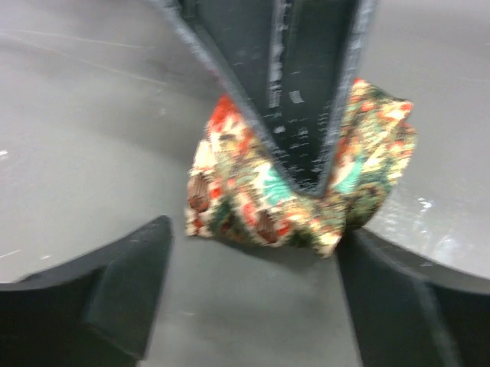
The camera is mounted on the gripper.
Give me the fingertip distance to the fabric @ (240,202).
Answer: Looks like 0.04 m.
